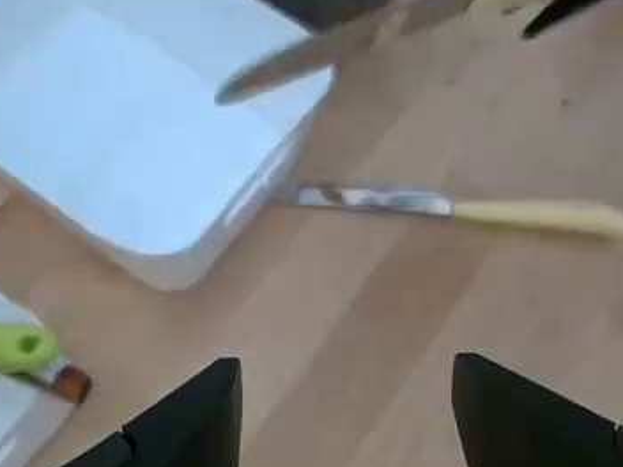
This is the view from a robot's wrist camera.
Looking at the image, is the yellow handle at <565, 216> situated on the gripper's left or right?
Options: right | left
right

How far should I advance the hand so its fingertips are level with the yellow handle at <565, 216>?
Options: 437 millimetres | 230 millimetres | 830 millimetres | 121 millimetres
230 millimetres

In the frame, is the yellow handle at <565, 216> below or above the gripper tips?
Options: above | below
above

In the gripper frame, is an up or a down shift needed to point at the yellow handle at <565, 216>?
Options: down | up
down

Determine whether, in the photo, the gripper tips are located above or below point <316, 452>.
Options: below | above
above

